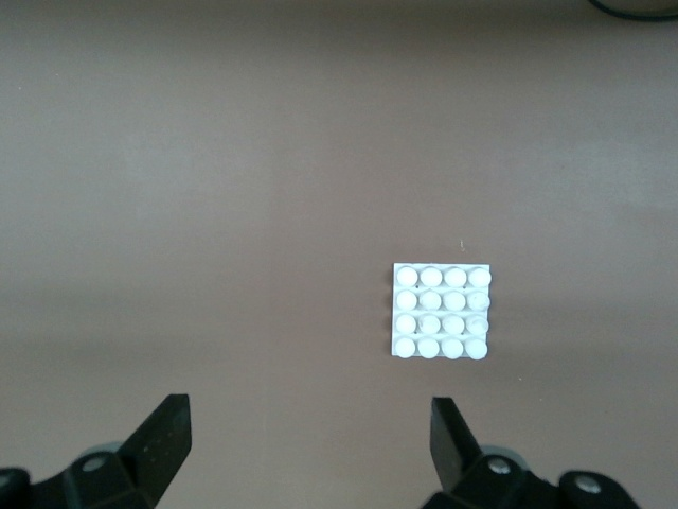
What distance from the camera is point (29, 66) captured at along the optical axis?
0.554 m

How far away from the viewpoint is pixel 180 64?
0.547 m

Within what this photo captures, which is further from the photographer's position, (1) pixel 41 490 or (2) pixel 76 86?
(2) pixel 76 86

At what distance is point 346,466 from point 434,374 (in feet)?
0.600

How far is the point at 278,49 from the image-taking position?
1.772ft

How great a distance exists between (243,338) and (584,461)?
50.9 cm

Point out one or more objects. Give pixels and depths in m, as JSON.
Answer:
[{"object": "table", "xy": [307, 409], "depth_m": 0.579}]

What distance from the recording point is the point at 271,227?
0.560 metres

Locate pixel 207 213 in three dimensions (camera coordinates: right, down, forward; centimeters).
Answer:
(-18.5, -5.8, 56.2)

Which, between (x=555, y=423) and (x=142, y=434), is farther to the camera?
(x=555, y=423)

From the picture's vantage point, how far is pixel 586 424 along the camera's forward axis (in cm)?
56.5

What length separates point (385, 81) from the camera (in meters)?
0.538

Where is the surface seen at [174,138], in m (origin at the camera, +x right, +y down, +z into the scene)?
(-0.228, -0.160, 0.555)

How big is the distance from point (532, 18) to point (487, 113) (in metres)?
0.132

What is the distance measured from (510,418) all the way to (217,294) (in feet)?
1.455

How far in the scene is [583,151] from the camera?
536mm

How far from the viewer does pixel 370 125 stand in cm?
54.4
